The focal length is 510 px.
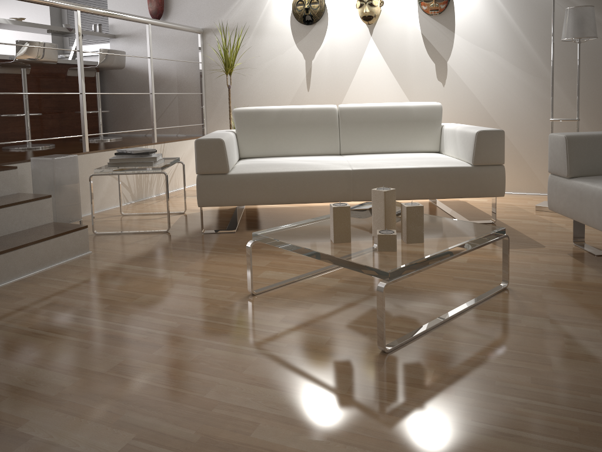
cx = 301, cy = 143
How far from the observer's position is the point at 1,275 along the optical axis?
2.27 metres

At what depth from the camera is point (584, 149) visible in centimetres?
241

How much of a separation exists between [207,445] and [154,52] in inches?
180

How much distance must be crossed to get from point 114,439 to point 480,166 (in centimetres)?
235

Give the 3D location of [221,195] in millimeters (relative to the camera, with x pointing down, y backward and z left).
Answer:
(291, -2910, 450)

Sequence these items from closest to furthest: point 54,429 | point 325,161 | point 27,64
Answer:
1. point 54,429
2. point 325,161
3. point 27,64

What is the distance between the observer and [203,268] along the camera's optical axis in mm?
2422

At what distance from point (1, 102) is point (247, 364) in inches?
155

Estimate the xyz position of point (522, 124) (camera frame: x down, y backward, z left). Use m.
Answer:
(-0.15, -3.96, -1.70)

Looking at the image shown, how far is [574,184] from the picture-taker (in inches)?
92.8

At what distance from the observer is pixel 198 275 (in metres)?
2.33

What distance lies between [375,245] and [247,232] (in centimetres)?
138

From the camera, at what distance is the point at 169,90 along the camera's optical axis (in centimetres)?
523

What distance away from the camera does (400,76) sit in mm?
4295

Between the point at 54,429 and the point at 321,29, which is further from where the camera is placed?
the point at 321,29

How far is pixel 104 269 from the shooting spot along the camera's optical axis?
2.46 m

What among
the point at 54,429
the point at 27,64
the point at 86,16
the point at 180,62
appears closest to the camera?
the point at 54,429

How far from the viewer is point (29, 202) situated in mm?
2685

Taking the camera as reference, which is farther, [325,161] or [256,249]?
[325,161]

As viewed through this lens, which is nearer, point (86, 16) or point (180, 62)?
point (180, 62)

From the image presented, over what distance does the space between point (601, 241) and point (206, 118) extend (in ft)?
11.6

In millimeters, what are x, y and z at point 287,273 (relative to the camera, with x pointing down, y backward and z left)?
(585, -2323, 60)

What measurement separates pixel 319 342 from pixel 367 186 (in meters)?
1.37
